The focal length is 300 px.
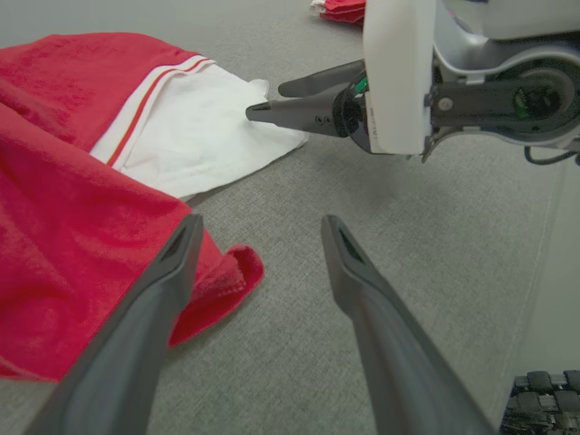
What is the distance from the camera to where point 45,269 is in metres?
0.115

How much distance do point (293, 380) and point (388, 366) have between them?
79 mm

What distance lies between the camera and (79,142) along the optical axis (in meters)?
0.156

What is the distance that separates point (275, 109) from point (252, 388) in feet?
0.505

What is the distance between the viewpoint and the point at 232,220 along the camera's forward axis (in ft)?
0.556

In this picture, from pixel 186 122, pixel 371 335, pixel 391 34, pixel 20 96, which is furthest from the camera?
pixel 186 122

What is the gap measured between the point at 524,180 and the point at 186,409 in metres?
0.292

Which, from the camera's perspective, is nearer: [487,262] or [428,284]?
[428,284]

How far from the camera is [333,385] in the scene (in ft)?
0.440

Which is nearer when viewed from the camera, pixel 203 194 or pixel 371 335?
pixel 371 335

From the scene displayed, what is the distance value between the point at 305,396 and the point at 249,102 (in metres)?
0.197

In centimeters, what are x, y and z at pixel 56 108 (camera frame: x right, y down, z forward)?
(-15.2, -7.2, 17.1)

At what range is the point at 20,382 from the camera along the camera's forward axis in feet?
0.345

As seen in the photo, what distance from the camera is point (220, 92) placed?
0.732ft

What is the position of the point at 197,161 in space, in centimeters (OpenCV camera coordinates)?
(-5.7, -3.5, 17.6)

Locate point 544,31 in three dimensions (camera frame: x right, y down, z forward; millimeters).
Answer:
(91, -67, 109)

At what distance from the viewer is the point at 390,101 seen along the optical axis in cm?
12.5

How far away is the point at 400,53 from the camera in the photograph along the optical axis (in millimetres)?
113

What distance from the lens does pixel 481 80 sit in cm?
12.4

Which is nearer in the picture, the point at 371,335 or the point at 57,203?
the point at 371,335

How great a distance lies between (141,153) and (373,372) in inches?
6.47

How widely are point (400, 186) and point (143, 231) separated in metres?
0.168

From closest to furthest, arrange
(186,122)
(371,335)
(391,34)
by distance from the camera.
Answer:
(371,335)
(391,34)
(186,122)
